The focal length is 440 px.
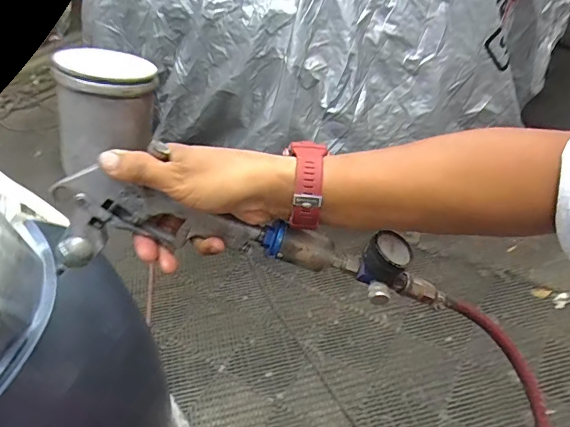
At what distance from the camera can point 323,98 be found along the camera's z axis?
135.5cm

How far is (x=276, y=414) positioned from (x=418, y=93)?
1053 millimetres

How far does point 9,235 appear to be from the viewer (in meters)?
0.448

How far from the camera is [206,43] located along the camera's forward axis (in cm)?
140.3

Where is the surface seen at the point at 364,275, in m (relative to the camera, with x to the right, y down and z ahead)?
(0.074, 0.058, 0.407)

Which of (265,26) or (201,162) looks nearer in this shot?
(201,162)

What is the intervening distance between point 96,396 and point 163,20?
3.932ft

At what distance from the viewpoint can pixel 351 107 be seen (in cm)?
136.6

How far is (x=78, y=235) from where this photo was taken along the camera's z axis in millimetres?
374

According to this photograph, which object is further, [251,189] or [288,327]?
[288,327]

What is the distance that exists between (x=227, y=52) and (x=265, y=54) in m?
0.128

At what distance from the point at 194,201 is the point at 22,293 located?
23.2 cm

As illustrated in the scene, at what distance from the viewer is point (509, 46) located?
135.1cm

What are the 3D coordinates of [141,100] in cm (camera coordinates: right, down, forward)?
(-11.7, -9.2, 35.4)

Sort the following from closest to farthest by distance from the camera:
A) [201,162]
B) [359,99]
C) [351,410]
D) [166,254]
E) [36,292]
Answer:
1. [201,162]
2. [166,254]
3. [36,292]
4. [351,410]
5. [359,99]

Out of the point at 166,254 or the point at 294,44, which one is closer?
the point at 166,254

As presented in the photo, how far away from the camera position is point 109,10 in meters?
1.506

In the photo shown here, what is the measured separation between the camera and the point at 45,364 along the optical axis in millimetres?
552

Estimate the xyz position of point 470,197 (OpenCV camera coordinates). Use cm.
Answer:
(14.0, -1.2, 33.0)

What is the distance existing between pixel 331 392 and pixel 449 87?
3.249 feet

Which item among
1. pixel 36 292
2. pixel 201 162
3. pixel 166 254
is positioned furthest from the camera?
pixel 36 292

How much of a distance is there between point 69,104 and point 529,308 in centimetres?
152.4

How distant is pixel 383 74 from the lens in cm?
133.4
